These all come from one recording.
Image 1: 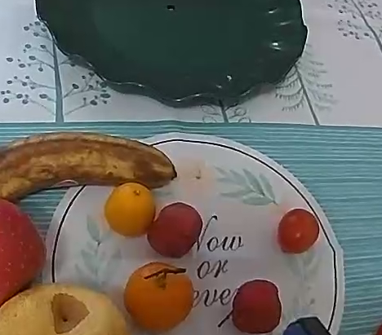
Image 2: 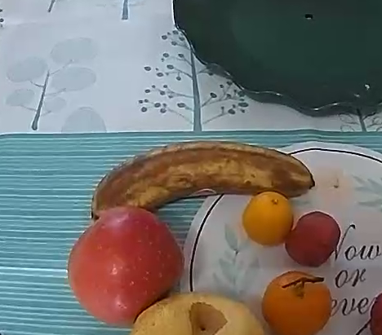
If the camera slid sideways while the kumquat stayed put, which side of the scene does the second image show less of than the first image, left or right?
Right.
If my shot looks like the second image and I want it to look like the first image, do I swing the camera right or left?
Right.
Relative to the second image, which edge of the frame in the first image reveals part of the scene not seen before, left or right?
Right.
